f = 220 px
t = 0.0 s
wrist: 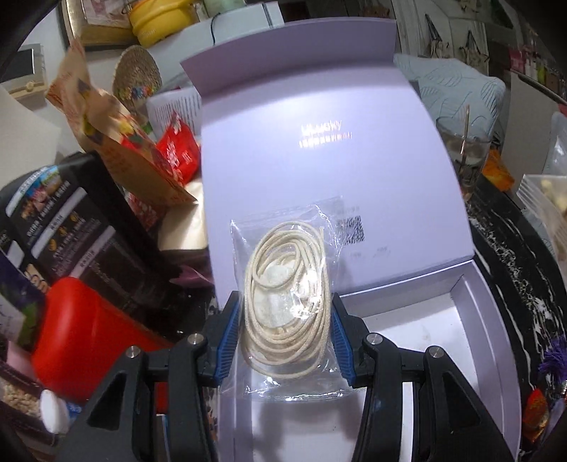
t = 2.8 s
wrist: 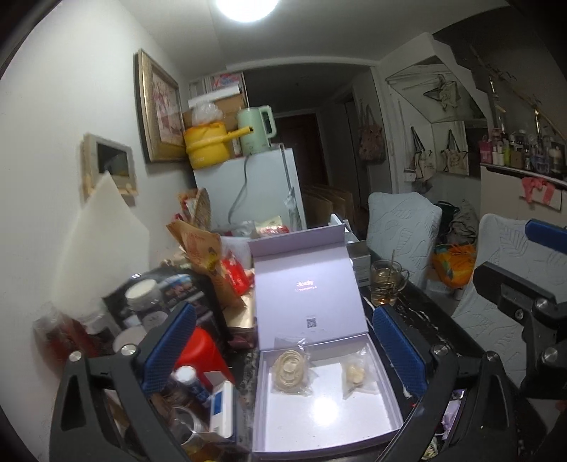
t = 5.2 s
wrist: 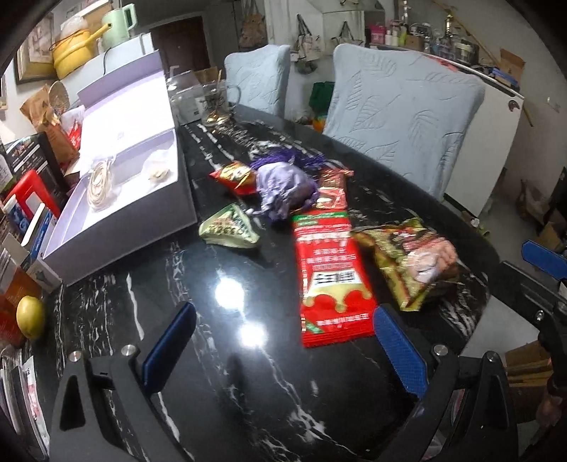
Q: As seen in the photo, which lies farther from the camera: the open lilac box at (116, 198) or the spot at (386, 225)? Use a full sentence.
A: Ranking the open lilac box at (116, 198) and the spot at (386, 225) by depth, the farther comes out as the open lilac box at (116, 198).
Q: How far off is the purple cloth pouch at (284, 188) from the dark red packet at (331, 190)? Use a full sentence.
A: Measured in 3D, the distance from the dark red packet at (331, 190) to the purple cloth pouch at (284, 188) is 6.2 centimetres.
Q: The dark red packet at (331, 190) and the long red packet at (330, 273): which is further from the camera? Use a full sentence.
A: Checking the dark red packet at (331, 190) against the long red packet at (330, 273), the farther from the camera turns out to be the dark red packet.
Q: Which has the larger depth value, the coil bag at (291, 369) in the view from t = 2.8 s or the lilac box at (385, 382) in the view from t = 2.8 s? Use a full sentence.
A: Between the coil bag at (291, 369) in the view from t = 2.8 s and the lilac box at (385, 382) in the view from t = 2.8 s, the object deeper in the scene is the coil bag.
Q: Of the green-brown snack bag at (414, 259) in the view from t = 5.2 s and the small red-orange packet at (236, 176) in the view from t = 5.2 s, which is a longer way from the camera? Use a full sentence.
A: Of the two, the green-brown snack bag at (414, 259) in the view from t = 5.2 s and the small red-orange packet at (236, 176) in the view from t = 5.2 s, the farther is the small red-orange packet.
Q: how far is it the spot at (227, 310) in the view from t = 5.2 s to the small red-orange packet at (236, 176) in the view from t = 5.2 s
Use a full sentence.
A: The vector from the spot at (227, 310) in the view from t = 5.2 s to the small red-orange packet at (236, 176) in the view from t = 5.2 s has a length of 14.7 centimetres.
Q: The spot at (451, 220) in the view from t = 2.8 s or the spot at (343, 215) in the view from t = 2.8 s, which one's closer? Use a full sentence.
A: Looking at the spot at (343, 215) in the view from t = 2.8 s and the spot at (451, 220) in the view from t = 2.8 s, what sits nearer the lens is the spot at (343, 215) in the view from t = 2.8 s.
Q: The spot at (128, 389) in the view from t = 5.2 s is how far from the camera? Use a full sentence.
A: The image puts the spot at (128, 389) in the view from t = 5.2 s at a depth of 4.3 centimetres.
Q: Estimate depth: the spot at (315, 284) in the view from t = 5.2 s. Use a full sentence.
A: The distance between the lens and the spot at (315, 284) in the view from t = 5.2 s is 16.1 centimetres.
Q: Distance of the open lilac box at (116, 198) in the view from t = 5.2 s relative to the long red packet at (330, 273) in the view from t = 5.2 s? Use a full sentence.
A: The Euclidean distance from the long red packet at (330, 273) in the view from t = 5.2 s to the open lilac box at (116, 198) in the view from t = 5.2 s measures 35.9 centimetres.
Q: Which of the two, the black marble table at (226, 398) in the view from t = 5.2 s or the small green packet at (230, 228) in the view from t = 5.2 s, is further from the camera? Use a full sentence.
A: As for the black marble table at (226, 398) in the view from t = 5.2 s and the small green packet at (230, 228) in the view from t = 5.2 s, the farther away is the small green packet.
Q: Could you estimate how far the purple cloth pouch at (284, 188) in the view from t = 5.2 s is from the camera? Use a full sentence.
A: Relative to the camera, the purple cloth pouch at (284, 188) in the view from t = 5.2 s sits at a depth of 20.4 centimetres.
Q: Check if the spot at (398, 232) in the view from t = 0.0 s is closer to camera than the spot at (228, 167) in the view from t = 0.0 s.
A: Yes
